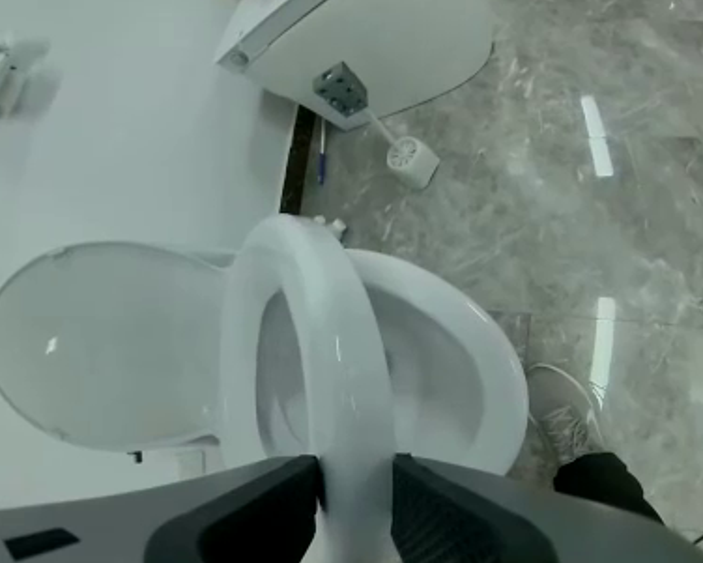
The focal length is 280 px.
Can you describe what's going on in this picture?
A gripper with dark fingers is holding the white seat of a toilet, with the lid open against a pale wall. The floor is shiny grey with a marbled look, and another white fixture stands nearby. A power strip or adapter with a white plug-like piece lies close to that fixture.
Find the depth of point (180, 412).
41.6 cm
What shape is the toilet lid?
The lid is a rounded oval.
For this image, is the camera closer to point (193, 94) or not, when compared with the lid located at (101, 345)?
no
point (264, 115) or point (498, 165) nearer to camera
point (498, 165)
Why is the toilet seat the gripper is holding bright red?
It isn't red; it's white.
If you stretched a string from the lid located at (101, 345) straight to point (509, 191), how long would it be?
85.0 cm
